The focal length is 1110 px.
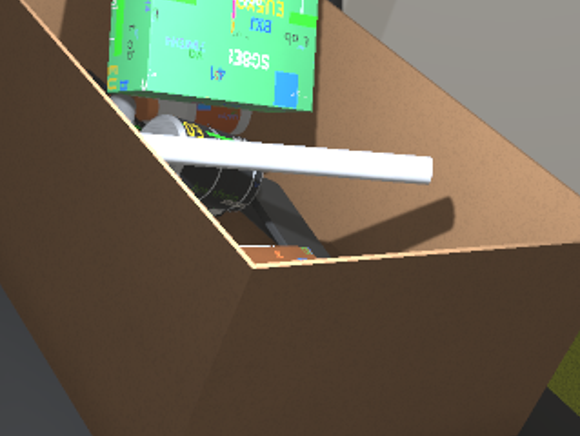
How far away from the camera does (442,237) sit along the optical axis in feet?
3.549

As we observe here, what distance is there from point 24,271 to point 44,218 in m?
0.057

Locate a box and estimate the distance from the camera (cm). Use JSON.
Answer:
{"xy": [211, 24], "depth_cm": 99.7}

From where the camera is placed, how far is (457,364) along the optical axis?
88.7 centimetres

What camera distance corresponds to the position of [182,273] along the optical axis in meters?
0.727

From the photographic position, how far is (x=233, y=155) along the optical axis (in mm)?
968

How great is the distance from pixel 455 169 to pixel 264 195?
191 millimetres

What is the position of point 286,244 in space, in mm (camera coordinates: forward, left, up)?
(1055, 4, -25)

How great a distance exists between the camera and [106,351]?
0.804m

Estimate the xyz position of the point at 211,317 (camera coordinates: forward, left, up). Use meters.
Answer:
(0.704, 0.049, -0.063)

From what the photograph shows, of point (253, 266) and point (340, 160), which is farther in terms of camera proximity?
point (340, 160)

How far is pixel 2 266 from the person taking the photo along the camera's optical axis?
3.050ft

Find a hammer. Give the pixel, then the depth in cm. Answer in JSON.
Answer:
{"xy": [284, 157], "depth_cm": 97.1}

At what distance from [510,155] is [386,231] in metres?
0.174

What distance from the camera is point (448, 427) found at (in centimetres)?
94.3

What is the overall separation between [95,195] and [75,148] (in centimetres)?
4.6

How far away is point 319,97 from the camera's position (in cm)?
120.8
